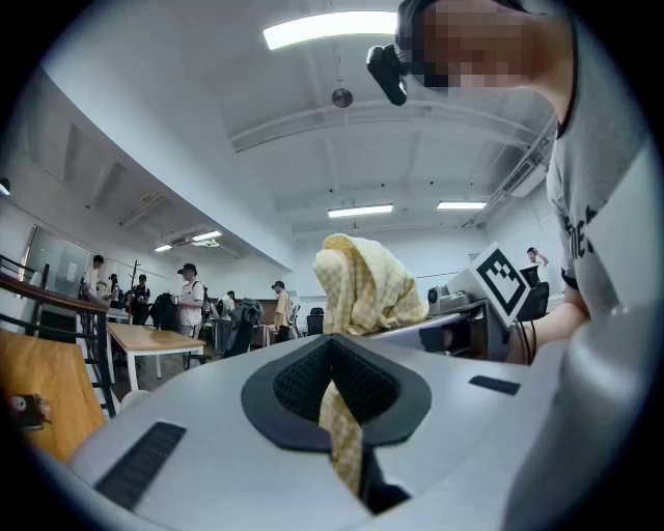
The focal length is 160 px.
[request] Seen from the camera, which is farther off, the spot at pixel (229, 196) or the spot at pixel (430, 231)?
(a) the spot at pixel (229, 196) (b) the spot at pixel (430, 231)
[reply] b
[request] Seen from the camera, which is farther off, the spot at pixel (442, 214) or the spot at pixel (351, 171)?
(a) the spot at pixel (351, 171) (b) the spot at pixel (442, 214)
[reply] b
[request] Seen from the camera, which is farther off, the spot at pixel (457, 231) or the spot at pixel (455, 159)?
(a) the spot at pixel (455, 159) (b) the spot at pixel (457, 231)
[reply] b
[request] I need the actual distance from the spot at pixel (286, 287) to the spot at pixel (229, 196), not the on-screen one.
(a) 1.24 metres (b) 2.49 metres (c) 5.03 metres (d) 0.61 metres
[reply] b
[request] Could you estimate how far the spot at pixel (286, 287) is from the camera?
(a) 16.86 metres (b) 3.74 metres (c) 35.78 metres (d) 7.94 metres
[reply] b
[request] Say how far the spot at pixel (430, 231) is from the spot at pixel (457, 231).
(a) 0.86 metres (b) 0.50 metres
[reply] a
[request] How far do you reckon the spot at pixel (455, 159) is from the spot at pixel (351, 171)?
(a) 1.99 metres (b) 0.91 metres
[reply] a
